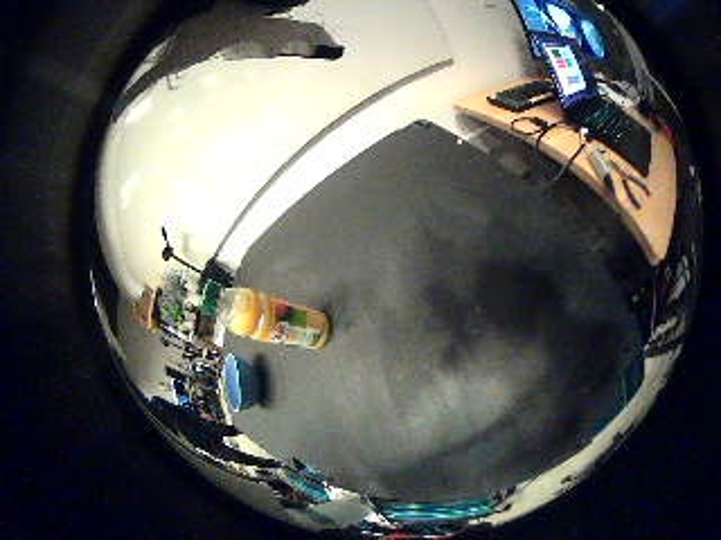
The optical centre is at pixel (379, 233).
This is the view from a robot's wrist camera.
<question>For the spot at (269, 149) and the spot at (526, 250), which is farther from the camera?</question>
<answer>spot at (269, 149)</answer>
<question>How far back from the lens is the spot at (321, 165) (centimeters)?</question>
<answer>69</answer>
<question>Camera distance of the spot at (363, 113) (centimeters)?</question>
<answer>59</answer>
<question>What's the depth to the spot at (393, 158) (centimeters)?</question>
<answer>50</answer>
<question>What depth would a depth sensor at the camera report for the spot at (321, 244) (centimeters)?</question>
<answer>42</answer>
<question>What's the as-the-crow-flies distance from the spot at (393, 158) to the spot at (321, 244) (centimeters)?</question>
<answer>33</answer>
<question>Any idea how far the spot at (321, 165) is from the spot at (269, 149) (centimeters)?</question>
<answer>23</answer>
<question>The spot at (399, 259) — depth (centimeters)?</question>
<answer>28</answer>
